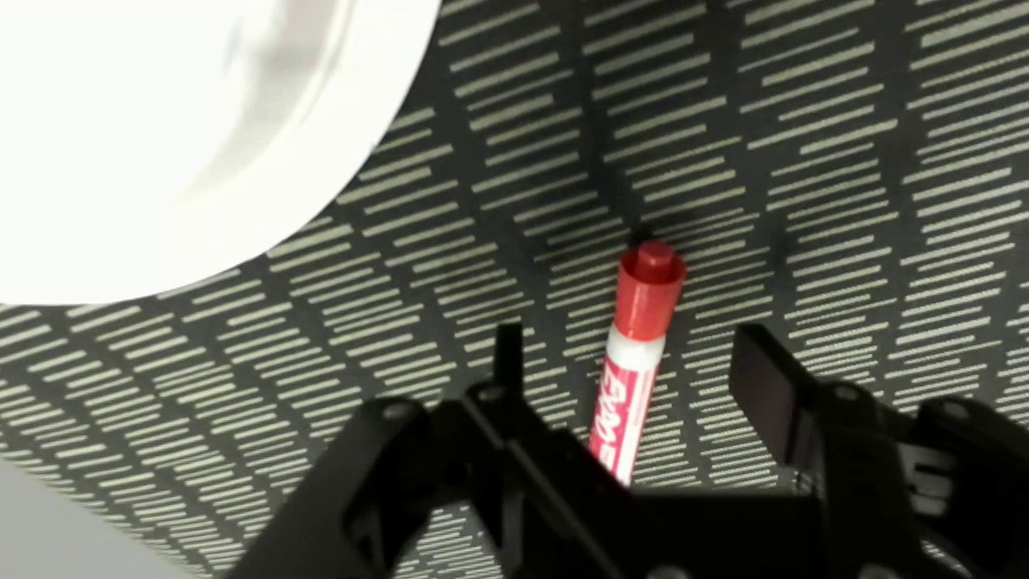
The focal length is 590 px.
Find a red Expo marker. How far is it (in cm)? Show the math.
Pixel: (633, 366)
Edges: (606, 352), (659, 366)
Span in the image = √((659 - 606)² + (366 - 352)²) = 55 px
Physical span ≈ 1.6 cm
Distance = focal length × physical span / span in the image = 590 × 1.6 / 55 = 17.2 cm
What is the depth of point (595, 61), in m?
0.132
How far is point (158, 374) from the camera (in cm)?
19.9
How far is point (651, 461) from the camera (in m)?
0.236
